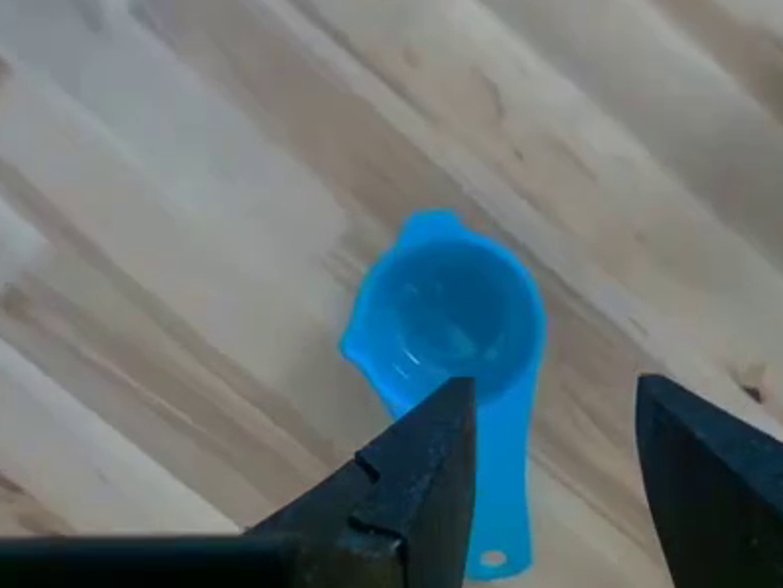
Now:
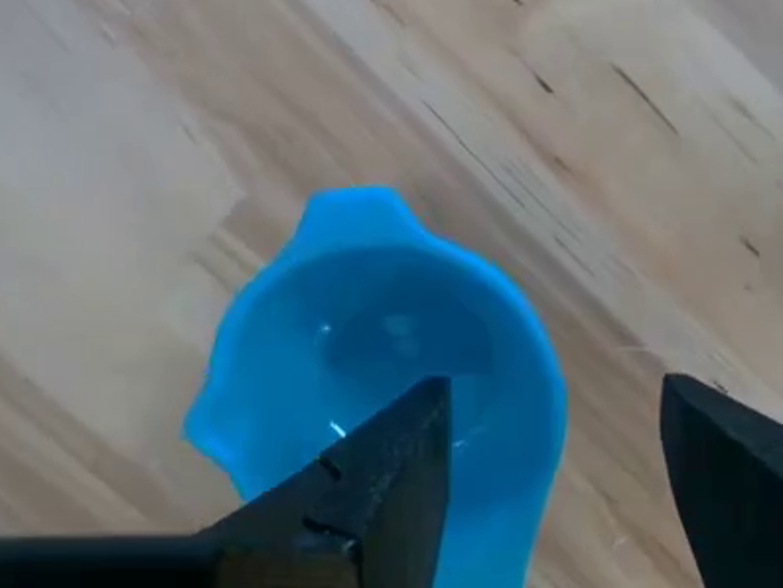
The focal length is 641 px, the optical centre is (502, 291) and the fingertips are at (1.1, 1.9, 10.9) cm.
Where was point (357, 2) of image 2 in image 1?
[413, 115]
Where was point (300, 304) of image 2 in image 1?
[403, 277]
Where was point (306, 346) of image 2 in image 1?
[404, 301]
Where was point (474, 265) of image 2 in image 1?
[494, 246]
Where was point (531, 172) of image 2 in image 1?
[513, 203]
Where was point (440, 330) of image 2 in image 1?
[475, 292]
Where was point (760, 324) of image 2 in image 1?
[649, 281]
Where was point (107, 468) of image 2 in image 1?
[264, 403]
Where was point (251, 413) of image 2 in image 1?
[375, 341]
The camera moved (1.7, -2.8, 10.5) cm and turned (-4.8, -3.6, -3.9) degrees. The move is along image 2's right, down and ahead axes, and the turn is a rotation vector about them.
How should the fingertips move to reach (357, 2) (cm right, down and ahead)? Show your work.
Match in image 1: (413, 115)
Lens distortion: small
With the camera's turn undone = (413, 115) rotated by (4.8, 3.6, 3.9) degrees = (466, 53)
Shift in x = 466 - 357 = 109 px
Pixels from centre = 466 - 502 = -36 px
Depth = (focal length * move right - pixels from centre * move ahead) / shift = (641 * 1.7 - (-36) * 10.5) / 109 = (1089.7 - (-378)) / 109 = 1467.7 / 109 = 13.5 cm
Right of the camera = (x - centre x) * depth / focal length = (357 - 502) * 13.5 / 641 = -3.1 cm
Down from the camera = (y - centre y) * depth / focal length = (2 - 291) * 13.5 / 641 = -6.1 cm
Offset = (right, down, depth) - fingertips = (-3.1, -6.1, 13.5) - (1.1, 1.9, 10.9) = (-4.2, -8.0, 2.6) cm
Would closing now pinch that exact spot? no
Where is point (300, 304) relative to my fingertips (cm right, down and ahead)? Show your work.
Match in image 1: (403, 277)
Lens distortion: small
With the camera's turn undone = (403, 277) rotated by (4.8, 3.6, 3.9) degrees = (446, 218)
Shift in x = 446 - 300 = 146 px
Pixels from centre = 446 - 502 = -56 px
Depth = (focal length * move right - pixels from centre * move ahead) / shift = (641 * 1.7 - (-56) * 10.5) / 146 = (1089.7 - (-588)) / 146 = 1677.7 / 146 = 11.5 cm
Right of the camera = (x - centre x) * depth / focal length = (300 - 502) * 11.5 / 641 = -3.6 cm
Down from the camera = (y - centre y) * depth / focal length = (304 - 291) * 11.5 / 641 = 0.2 cm
Offset = (right, down, depth) - fingertips = (-3.6, 0.2, 11.5) - (1.1, 1.9, 10.9) = (-4.7, -1.7, 0.6) cm
Would closing now pinch that exact spot? maybe
